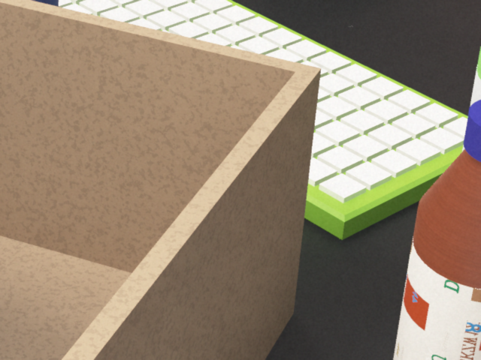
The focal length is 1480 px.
Query: How far back from the lens is pixel (x=10, y=340) (centimeters)? Format: JSON
Result: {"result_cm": 61.2}
Query: Depth estimate for pixel (x=41, y=304), please. In centimeters, please. Format: JSON
Result: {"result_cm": 63.5}
Query: How far into the scene is pixel (x=248, y=28), counting from the camera (centimeters)? Format: JSON
Result: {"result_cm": 85.5}
Query: How far does pixel (x=166, y=220) lie from the point of view of this shot (centimeters)? Format: JSON
Result: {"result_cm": 63.9}
Query: Depth of pixel (x=446, y=307) from the viewer (centimeters)? Format: JSON
Result: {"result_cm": 53.7}
Query: Depth to pixel (x=392, y=227), please. In centimeters, please. Format: JSON
Result: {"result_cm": 71.4}
Query: what is distance of pixel (x=479, y=241) to the camera
In centimeters, please. Format: JSON
Result: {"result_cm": 52.1}
